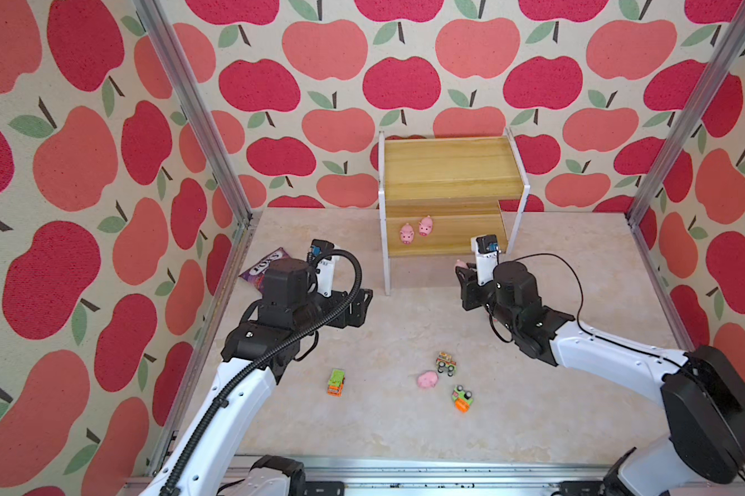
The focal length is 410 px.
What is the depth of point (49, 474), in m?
0.62
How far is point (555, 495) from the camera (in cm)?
73.9
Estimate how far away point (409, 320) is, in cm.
100.9
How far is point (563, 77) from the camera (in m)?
0.96
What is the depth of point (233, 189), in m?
1.18
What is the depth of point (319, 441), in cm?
83.2
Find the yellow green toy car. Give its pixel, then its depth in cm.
(445, 363), 90.3 cm
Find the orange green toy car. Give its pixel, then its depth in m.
(335, 384), 0.875 m
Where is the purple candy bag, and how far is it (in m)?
(255, 274), 1.062 m
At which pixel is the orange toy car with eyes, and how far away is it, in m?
(462, 398), 0.859 m
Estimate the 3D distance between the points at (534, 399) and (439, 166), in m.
0.54
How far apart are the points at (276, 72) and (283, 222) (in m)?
0.43
